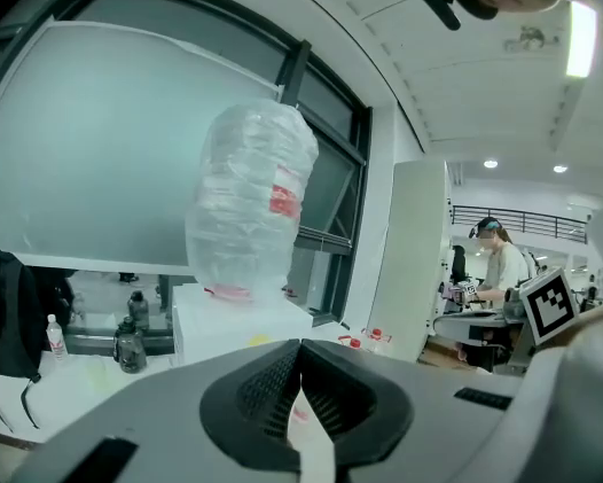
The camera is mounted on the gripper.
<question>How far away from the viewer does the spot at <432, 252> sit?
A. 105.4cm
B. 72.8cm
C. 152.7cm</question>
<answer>A</answer>
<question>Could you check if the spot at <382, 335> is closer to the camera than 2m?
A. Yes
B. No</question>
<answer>A</answer>
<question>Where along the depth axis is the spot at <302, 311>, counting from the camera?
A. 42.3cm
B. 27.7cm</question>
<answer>A</answer>
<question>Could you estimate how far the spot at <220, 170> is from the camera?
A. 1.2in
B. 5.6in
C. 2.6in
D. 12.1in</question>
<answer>D</answer>
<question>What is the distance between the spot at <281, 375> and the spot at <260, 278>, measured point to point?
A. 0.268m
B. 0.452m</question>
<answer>A</answer>
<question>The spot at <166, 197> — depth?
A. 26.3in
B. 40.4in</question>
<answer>A</answer>
